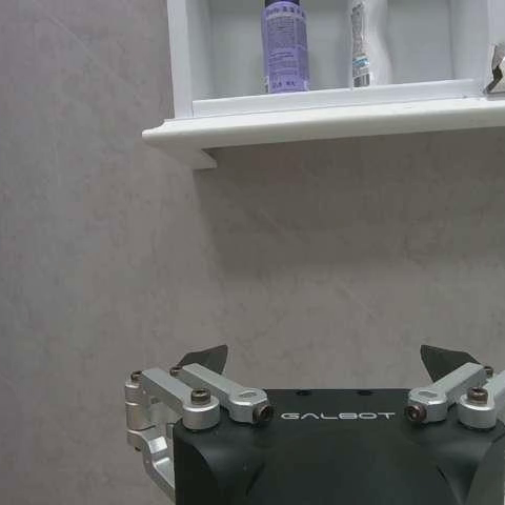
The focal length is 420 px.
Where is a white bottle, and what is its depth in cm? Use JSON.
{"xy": [370, 60], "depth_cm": 41.2}
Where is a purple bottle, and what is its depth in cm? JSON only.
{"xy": [284, 18], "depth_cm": 38.9}
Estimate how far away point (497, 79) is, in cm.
34.5
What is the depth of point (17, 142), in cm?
49.4
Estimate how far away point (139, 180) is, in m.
0.49
